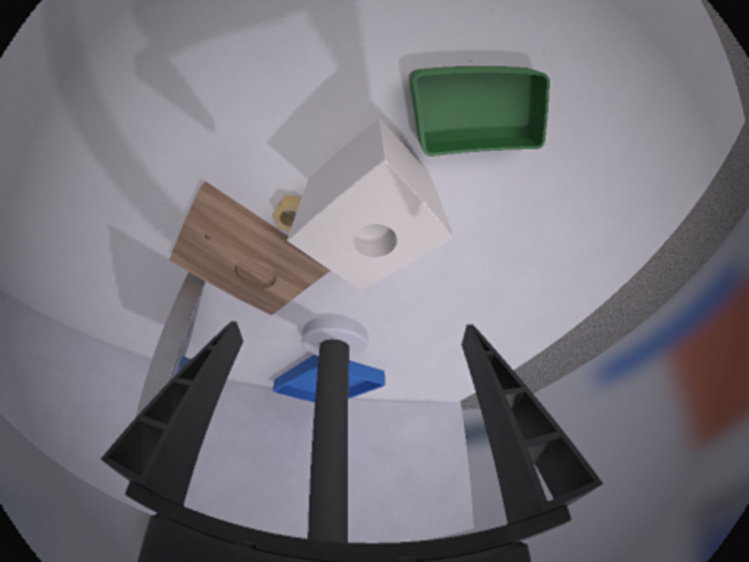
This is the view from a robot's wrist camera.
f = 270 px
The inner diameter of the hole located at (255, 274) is 0.05 meters.
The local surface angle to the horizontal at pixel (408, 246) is 0°.
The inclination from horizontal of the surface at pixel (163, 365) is 90°.
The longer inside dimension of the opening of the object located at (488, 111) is 0.08 meters.
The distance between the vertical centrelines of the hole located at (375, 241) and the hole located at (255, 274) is 0.15 meters.
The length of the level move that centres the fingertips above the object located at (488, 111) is 0.11 meters.
